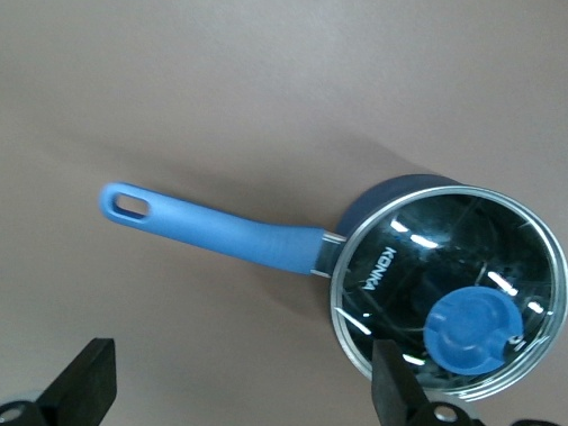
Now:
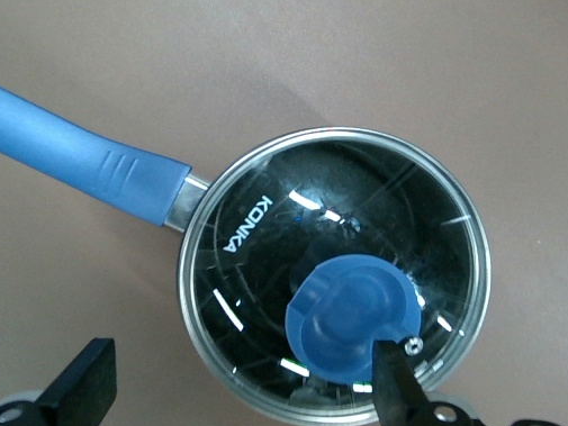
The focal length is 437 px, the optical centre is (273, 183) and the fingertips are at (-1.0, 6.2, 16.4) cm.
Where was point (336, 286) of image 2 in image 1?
[456, 309]
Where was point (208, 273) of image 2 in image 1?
[351, 305]
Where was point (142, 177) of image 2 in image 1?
[293, 244]
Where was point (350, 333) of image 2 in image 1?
[470, 339]
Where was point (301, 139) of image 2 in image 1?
[411, 200]
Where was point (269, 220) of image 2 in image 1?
[396, 265]
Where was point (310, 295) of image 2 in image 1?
[439, 317]
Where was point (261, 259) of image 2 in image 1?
[392, 291]
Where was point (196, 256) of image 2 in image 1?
[342, 295]
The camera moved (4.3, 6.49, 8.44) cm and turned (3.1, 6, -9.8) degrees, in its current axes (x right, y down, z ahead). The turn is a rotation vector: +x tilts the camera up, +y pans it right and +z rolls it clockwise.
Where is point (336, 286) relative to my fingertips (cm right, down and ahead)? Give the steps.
Same point in image 1: (456, 309)
Lens distortion: small
Without the rotation = (456, 309) rotated by (-3.1, -6, 9.8) degrees = (382, 355)
Parallax in y = 355 - 286 = 69 px
Pixels from centre = 355 - 183 = 172 px
Depth = (focal length · move down - pixels from centre · move ahead) / parallax = (437 · 6.49 - 172 · 8.44) / 69 = (2836.13 - 1451.68) / 69 = 1384.45 / 69 = 20.1 cm
Right of the camera = (x - centre x) · depth / focal length = (336 - 273) · 20.1 / 437 = 2.9 cm
Down from the camera = (y - centre y) · depth / focal length = (286 - 183) · 20.1 / 437 = 4.7 cm
Offset = (right, down, depth) - fingertips = (2.9, 4.7, 20.1) - (-1.0, 6.2, 16.4) = (3.9, -1.5, 3.7) cm
Between the fingers? no
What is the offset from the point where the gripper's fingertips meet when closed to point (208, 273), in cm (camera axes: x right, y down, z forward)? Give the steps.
Same point in image 1: (351, 305)
Lens distortion: small
Without the rotation = (351, 305) rotated by (-3.1, -6, 9.8) degrees = (282, 337)
Parallax in x = 282 - 208 = 74 px
Pixels from centre = 282 - 273 = 9 px
Depth = (focal length · move right - pixels from centre · move ahead) / parallax = (437 · 4.3 - 9 · 8.44) / 74 = (1879.1 - 75.96) / 74 = 1803.14 / 74 = 24.4 cm
Right of the camera = (x - centre x) · depth / focal length = (208 - 273) · 24.4 / 437 = -3.6 cm
Down from the camera = (y - centre y) · depth / focal length = (273 - 183) · 24.4 / 437 = 5.0 cm
Offset = (right, down, depth) - fingertips = (-3.6, 5.0, 24.4) - (-1.0, 6.2, 16.4) = (-2.6, -1.2, 8.0) cm
Between the fingers? no
